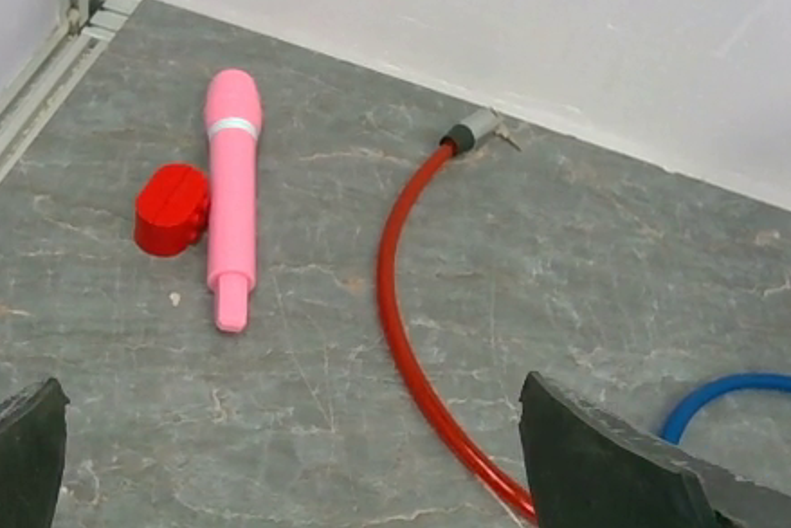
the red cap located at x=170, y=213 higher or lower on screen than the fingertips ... higher
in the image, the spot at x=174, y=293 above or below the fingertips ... above
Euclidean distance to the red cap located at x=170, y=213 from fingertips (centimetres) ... 38.9
